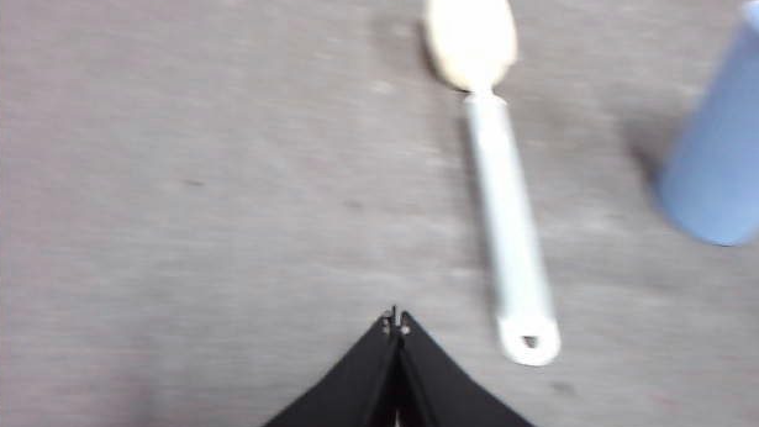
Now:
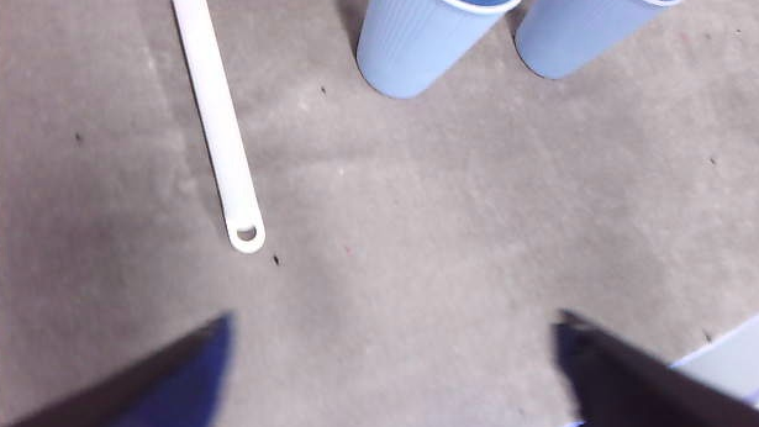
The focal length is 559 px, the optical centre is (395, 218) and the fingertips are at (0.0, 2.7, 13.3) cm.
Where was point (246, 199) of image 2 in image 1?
[532, 303]
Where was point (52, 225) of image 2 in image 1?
[307, 275]
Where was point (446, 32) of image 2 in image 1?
out of view
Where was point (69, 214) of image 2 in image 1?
[327, 269]
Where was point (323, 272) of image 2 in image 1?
[633, 422]
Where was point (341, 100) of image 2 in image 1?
[641, 230]
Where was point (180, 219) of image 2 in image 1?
[447, 305]
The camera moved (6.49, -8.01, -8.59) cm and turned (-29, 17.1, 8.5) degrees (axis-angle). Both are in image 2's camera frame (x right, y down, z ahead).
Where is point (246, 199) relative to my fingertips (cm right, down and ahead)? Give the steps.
Same point in image 1: (532, 303)
Lens distortion: small
Corrected for the turn = (532, 303) rotated by (29, -17.1, -8.5) degrees = (352, 2)
Shift in y = 2 - 199 = -197 px
Pixels from centre = 2 - 218 = -216 px
Depth = (focal length × move down - pixels from centre × move ahead) / shift = (559 × (-8.01) - (-216) × (-8.59)) / (-197) = (-4477.59 - 1855.44) / (-197) = -6333.03 / (-197) = 32.1 cm
Right of the camera = (x - centre x) × depth / focal length = (246 - 395) × 32.1 / 559 = -8.6 cm
Down from the camera = (y - centre y) × depth / focal length = (199 - 218) × 32.1 / 559 = -1.1 cm
Offset = (right, down, depth) - fingertips = (-8.6, -1.1, 32.1) - (0.0, 2.7, 13.3) = (-8.6, -3.8, 18.8) cm
Between the fingers? no
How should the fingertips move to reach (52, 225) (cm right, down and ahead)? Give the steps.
Same point in image 1: (307, 275)
Lens distortion: small
Corrected for the turn = (307, 275) rotated by (29, -17.1, -8.5) degrees = (91, -2)
Shift in y = -2 - 225 = -227 px
Pixels from centre = -2 - 218 = -220 px
Depth = (focal length × move down - pixels from centre × move ahead) / shift = (559 × (-8.01) - (-220) × (-8.59)) / (-227) = (-4477.59 - 1889.8) / (-227) = -6367.39 / (-227) = 28.1 cm
Right of the camera = (x - centre x) × depth / focal length = (52 - 395) × 28.1 / 559 = -17.2 cm
Down from the camera = (y - centre y) × depth / focal length = (225 - 218) × 28.1 / 559 = 0.4 cm
Offset = (right, down, depth) - fingertips = (-17.2, 0.4, 28.1) - (0.0, 2.7, 13.3) = (-17.2, -2.3, 14.8) cm
Between the fingers? no
